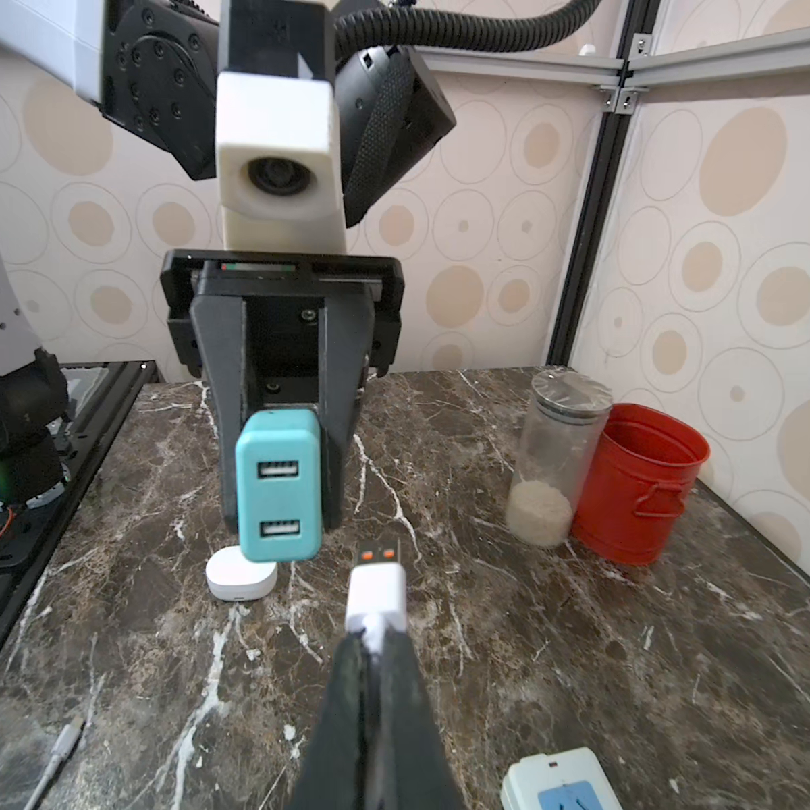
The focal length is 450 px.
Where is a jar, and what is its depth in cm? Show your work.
Pixel: (552, 463)
Opposite edges: (523, 540), (578, 373)
Apparent size = sqrt((578 - 523)^2 + (540 - 373)^2) = 176 px
Real size: about 16.2 cm
Distance = focal length * real size / apparent size = 450 * 16.2 / 176 = 41.4 cm
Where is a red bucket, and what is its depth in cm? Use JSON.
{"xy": [640, 483], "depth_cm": 39.9}
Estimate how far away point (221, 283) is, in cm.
17.8
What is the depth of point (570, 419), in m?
0.384
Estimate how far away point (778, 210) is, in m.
0.485
